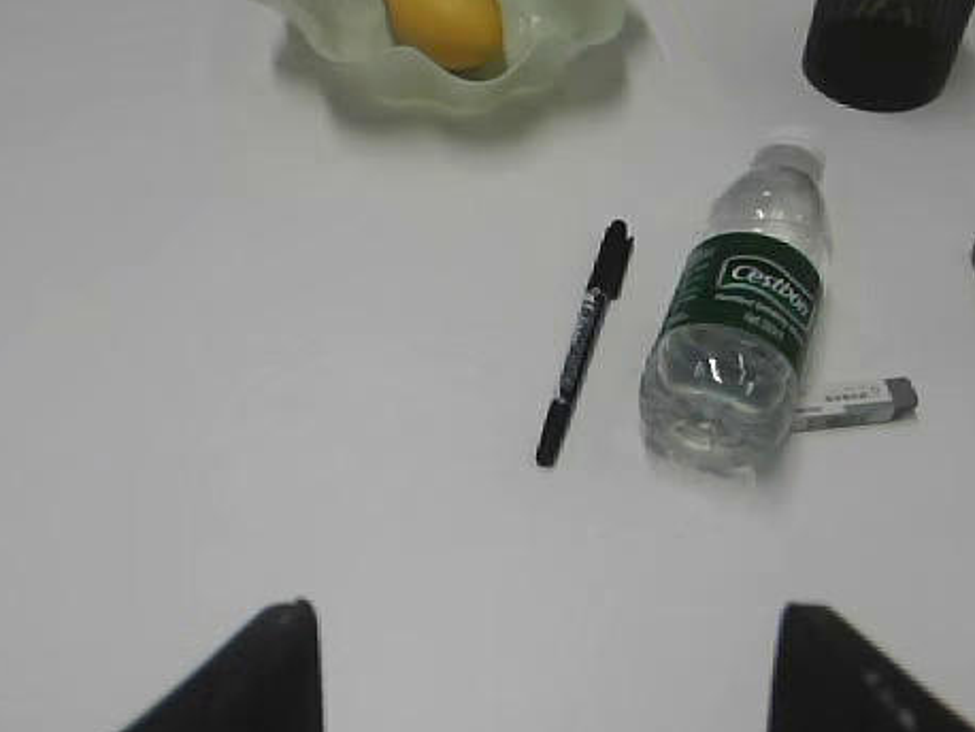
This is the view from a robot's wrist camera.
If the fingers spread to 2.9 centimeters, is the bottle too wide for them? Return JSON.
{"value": true}
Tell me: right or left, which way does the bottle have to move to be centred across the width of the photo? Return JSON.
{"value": "left"}
